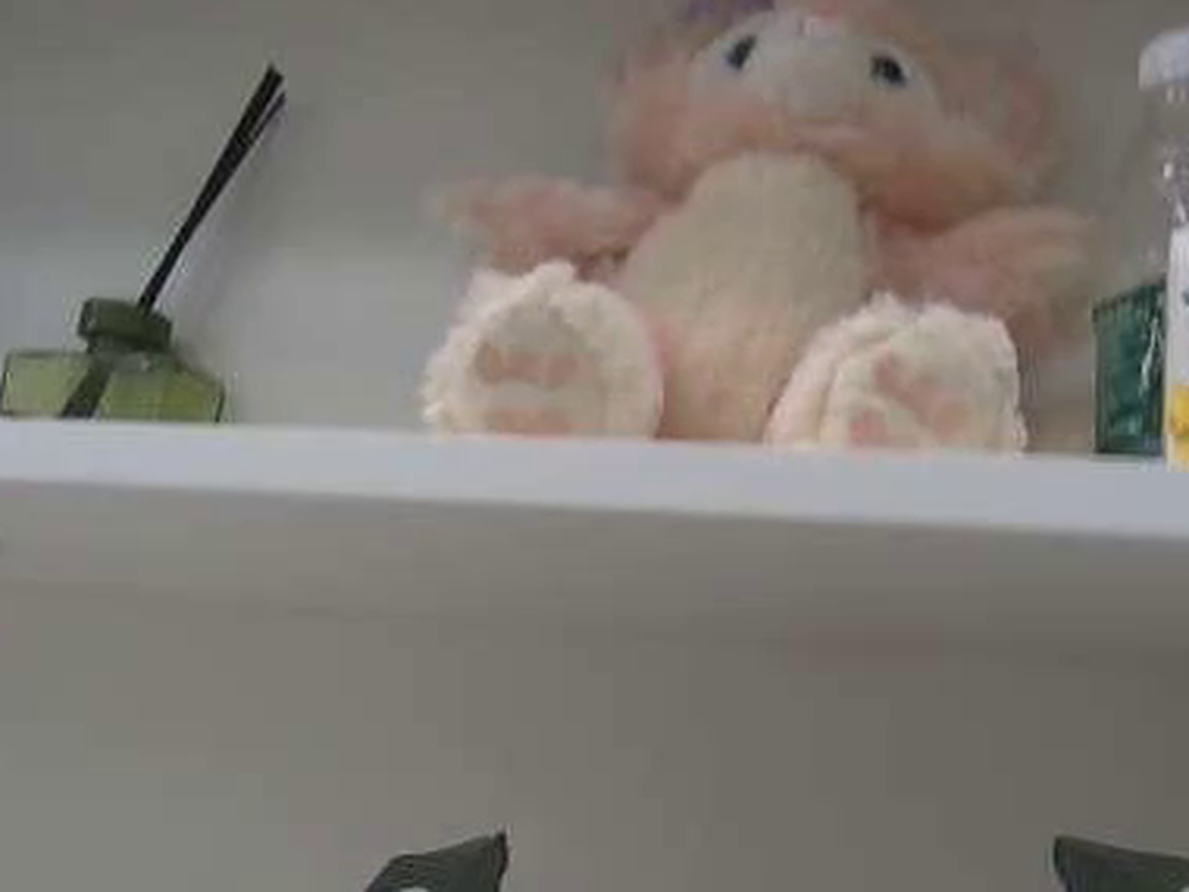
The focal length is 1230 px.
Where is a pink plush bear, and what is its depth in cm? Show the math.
Position in the image: (818, 267)
Edge pixels: (460, 195), (1082, 221)
Size in the image = sqrt((1082 - 460)^2 + (221 - 195)^2) = 623 px
Real size ≈ 23.0 cm
Depth = focal length * real size / size in the image = 1230 * 23.0 / 623 = 45.4 cm
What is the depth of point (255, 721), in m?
0.562
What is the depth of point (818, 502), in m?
0.291
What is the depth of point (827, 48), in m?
0.453
